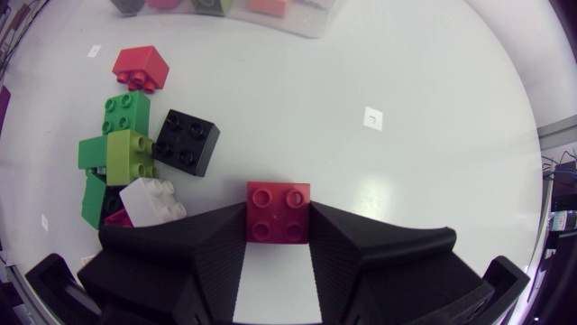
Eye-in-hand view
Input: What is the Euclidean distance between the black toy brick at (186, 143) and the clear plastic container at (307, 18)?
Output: 11.7 centimetres
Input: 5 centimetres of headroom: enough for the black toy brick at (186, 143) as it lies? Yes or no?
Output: yes
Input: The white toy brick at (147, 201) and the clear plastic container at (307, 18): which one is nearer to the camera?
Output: the white toy brick
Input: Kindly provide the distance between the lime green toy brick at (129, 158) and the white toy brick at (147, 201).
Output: 2.7 centimetres
